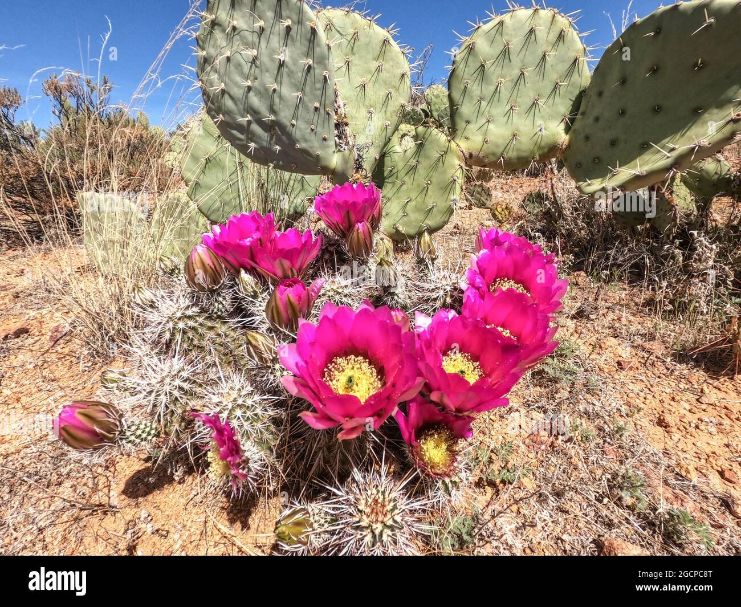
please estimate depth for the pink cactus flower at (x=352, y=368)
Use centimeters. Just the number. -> 26.0
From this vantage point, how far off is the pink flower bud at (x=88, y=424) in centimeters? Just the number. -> 27.5
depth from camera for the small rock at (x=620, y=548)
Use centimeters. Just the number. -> 27.7
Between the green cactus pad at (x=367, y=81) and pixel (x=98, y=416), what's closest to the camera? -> pixel (x=98, y=416)
